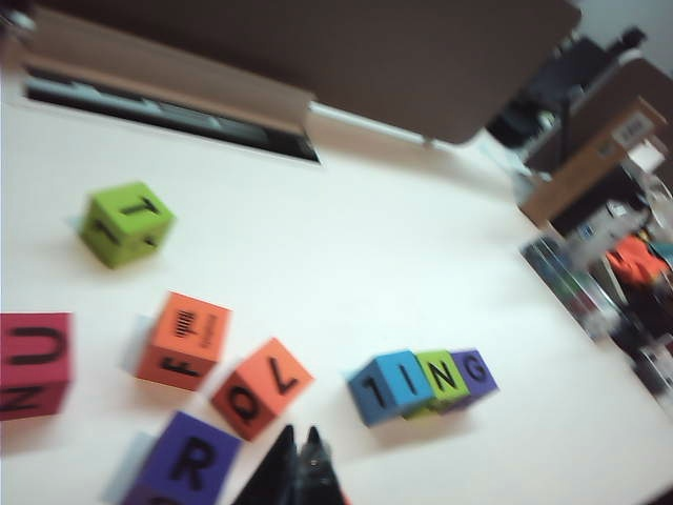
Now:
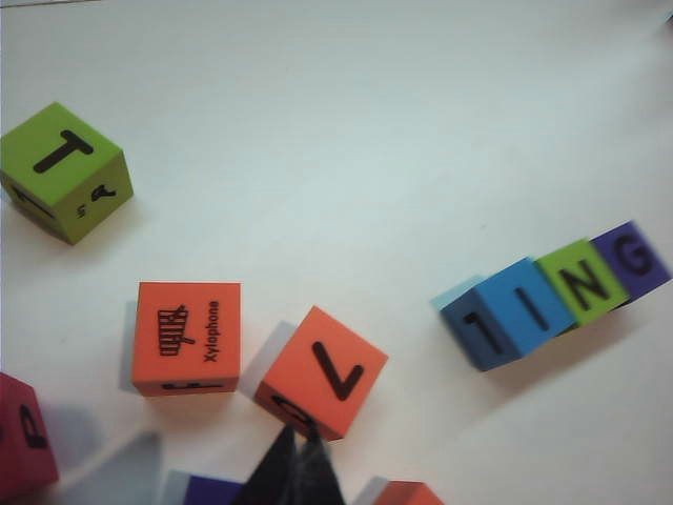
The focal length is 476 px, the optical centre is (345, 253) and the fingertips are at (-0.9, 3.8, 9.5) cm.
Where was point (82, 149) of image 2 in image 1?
[153, 210]
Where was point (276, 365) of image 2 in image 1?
[243, 364]
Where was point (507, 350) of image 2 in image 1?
[388, 403]
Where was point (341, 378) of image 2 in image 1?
[283, 382]
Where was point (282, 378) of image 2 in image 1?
[247, 371]
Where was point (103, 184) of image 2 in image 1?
[151, 237]
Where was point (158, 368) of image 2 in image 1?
[171, 342]
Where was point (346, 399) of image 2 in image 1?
[283, 395]
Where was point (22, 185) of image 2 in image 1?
[110, 218]
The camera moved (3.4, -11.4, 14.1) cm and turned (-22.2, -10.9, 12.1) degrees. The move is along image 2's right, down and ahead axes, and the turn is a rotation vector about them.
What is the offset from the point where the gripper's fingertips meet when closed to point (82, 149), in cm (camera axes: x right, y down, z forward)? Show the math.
In image 1: (153, 210)
Lens distortion: small
Without the rotation = (153, 210) rotated by (22.2, 10.9, -12.1) degrees = (214, 53)
Disparity in x = 214 - 82 = 132 px
Pixels from centre = 214 - 345 = -131 px
Depth = (focal length * move right - pixels from centre * move ahead) / disparity = (476 * 3.4 - (-131) * 14.1) / 132 = (1618.4 - (-1847.1)) / 132 = 3465.5 / 132 = 26.3 cm
Right of the camera = (x - centre x) * depth / focal length = (82 - 345) * 26.3 / 476 = -14.5 cm
Down from the camera = (y - centre y) * depth / focal length = (149 - 253) * 26.3 / 476 = -5.7 cm
Offset = (right, down, depth) - fingertips = (-14.5, -5.7, 26.3) - (-0.9, 3.8, 9.5) = (-13.6, -9.5, 16.8) cm
Between the fingers? no
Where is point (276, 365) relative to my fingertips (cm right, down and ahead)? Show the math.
In image 1: (243, 364)
Lens distortion: small
Without the rotation = (243, 364) rotated by (22.2, 10.9, -12.1) degrees = (342, 186)
Disparity in y = 186 - 365 = -179 px
Pixels from centre = 186 - 253 = -67 px
Depth = (focal length * move down - pixels from centre * move ahead) / disparity = (476 * (-11.4) - (-67) * 14.1) / (-179) = (-5426.4 - (-944.7)) / (-179) = -4481.7 / (-179) = 25.0 cm
Right of the camera = (x - centre x) * depth / focal length = (276 - 345) * 25.0 / 476 = -3.6 cm
Down from the camera = (y - centre y) * depth / focal length = (365 - 253) * 25.0 / 476 = 5.9 cm
Offset = (right, down, depth) - fingertips = (-3.6, 5.9, 25.0) - (-0.9, 3.8, 9.5) = (-2.7, 2.1, 15.5) cm
Between the fingers? no
